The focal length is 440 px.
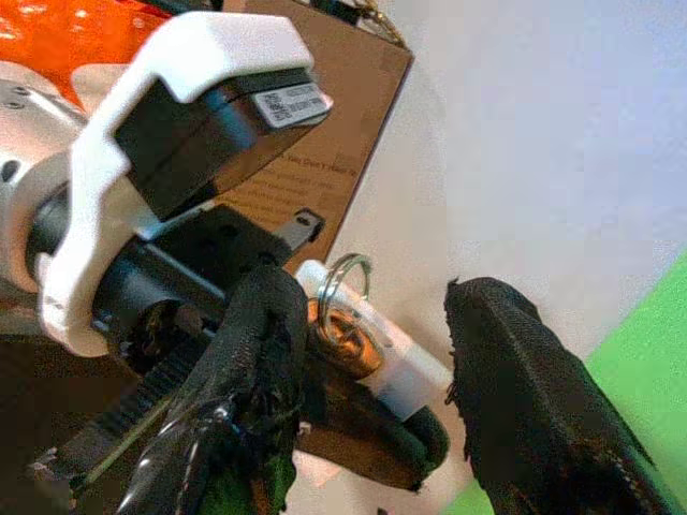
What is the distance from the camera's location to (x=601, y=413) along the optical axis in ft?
0.203

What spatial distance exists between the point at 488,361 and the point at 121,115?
3.56 inches

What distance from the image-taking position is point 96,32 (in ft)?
1.799

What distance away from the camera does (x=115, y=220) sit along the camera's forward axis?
4.39 inches

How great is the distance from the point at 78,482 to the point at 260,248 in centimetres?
7.8

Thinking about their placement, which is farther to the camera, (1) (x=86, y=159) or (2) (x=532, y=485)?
(1) (x=86, y=159)

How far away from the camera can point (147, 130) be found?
9.3 cm

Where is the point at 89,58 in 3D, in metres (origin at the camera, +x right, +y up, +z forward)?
(-0.328, 0.251, 0.559)

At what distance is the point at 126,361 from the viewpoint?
4.96 inches

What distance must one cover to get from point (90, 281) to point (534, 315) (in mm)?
113

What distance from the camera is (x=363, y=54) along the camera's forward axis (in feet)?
1.455

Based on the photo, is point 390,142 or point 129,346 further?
point 390,142

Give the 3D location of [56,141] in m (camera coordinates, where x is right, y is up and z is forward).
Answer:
(-0.089, 0.035, 0.135)

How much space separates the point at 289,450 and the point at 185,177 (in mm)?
62

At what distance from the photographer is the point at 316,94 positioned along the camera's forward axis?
107 millimetres

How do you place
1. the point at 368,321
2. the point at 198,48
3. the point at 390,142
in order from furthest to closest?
the point at 390,142, the point at 368,321, the point at 198,48

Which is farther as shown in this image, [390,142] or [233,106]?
[390,142]

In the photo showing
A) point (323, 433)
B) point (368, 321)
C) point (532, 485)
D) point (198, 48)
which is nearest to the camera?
point (532, 485)

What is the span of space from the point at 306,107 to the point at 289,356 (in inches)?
2.35

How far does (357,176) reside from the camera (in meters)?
0.515

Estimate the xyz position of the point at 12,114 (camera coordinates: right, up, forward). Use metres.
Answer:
(-0.106, 0.044, 0.138)

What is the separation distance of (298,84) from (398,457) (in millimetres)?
102

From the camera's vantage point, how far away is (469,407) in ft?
0.269
